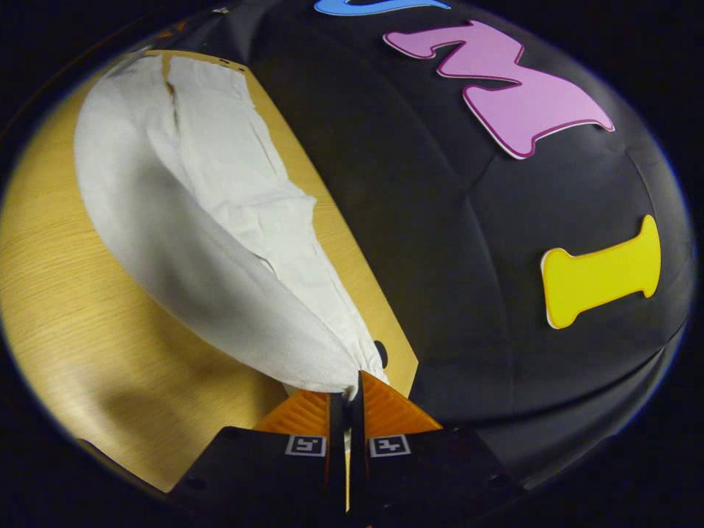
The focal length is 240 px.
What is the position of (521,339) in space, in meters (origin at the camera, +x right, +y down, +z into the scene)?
(0.327, 0.159, 0.342)

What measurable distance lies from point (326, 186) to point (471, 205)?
0.285 metres

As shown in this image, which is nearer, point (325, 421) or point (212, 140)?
point (325, 421)

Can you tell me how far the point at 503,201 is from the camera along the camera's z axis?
0.972ft

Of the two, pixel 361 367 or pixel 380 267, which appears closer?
pixel 361 367

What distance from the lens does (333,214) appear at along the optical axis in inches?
17.75

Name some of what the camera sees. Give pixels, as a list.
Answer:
- trousers [202, 219]

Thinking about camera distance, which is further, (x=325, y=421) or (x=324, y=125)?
(x=324, y=125)

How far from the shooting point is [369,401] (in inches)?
3.49

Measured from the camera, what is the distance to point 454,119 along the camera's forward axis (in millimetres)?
284

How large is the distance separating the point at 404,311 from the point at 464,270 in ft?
0.534

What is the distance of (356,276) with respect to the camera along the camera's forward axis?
0.427 m

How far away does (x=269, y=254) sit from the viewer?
26.0cm

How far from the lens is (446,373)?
17.92 inches

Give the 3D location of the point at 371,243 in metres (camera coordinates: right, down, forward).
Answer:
(0.038, -0.045, 0.455)

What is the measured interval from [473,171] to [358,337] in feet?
1.102

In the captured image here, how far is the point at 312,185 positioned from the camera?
433 mm

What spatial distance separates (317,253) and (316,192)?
6.53 inches
